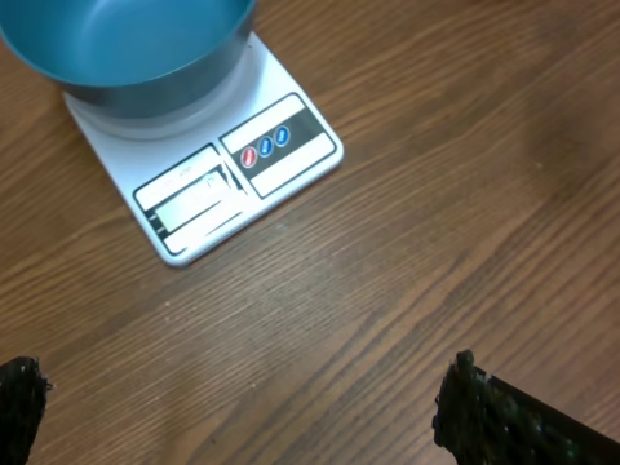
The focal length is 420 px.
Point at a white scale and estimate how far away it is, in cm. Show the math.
Position in the image: (204, 163)
Endpoints: (116, 186), (288, 74)
Apparent size = sqrt((288 - 116)^2 + (186 - 74)^2) = 205 px
True size: about 15.0 cm
Distance = focal length * true size / apparent size = 420 * 15.0 / 205 = 30.7 cm
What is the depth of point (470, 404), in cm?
8.6
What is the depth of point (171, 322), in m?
0.289
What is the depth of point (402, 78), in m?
0.332
